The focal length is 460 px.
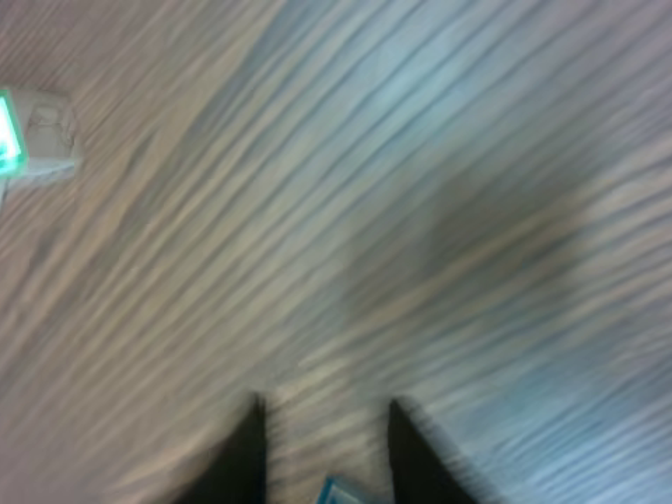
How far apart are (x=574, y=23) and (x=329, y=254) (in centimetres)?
12.0

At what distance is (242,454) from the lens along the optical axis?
69mm

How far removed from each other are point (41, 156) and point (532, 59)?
19.4cm

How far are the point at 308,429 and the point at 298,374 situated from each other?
0.087 ft

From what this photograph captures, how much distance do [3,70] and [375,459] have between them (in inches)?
9.67

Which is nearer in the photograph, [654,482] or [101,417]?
[654,482]

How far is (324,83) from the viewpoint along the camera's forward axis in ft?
0.577

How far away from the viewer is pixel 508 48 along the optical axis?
159 millimetres

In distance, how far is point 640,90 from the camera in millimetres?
151

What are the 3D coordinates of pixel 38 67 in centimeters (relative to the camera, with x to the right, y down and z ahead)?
(-13.4, -8.3, 20.4)

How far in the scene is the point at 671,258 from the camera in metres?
0.159

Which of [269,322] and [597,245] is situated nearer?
[597,245]

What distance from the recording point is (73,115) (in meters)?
0.204

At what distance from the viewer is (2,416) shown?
9.80 inches

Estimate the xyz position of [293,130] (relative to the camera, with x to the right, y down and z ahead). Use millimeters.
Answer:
(-17, -49, 182)

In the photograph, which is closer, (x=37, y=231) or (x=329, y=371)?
(x=329, y=371)

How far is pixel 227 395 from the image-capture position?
0.212 metres

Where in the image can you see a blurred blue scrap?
[342, 492]
